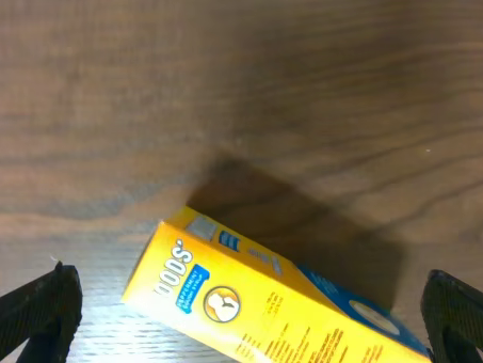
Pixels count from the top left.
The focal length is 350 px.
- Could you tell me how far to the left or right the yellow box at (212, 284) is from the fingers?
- Left: 17 mm
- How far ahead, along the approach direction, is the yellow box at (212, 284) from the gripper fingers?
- 44 mm
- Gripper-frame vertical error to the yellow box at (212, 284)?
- Down: 37 mm
